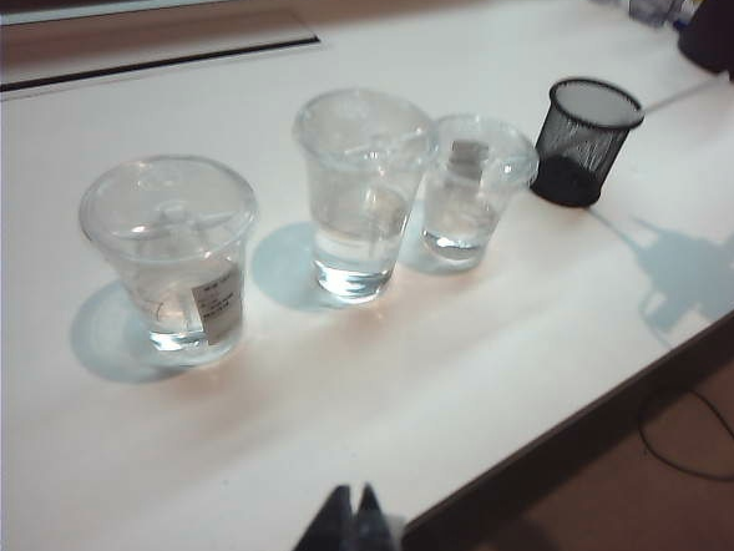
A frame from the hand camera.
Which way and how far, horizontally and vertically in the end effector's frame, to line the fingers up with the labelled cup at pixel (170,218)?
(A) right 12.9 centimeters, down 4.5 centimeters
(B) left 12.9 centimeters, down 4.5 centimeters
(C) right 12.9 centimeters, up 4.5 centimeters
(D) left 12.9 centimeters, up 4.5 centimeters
B
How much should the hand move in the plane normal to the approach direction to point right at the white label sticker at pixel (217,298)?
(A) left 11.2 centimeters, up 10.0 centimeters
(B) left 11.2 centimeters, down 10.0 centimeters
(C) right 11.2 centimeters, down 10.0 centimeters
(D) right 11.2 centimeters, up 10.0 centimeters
B
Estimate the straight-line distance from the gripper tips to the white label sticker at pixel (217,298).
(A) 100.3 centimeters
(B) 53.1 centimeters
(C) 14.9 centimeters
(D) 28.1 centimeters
D
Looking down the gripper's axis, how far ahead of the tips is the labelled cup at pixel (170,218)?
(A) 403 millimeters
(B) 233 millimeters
B
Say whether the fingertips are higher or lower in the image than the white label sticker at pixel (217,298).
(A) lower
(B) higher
A
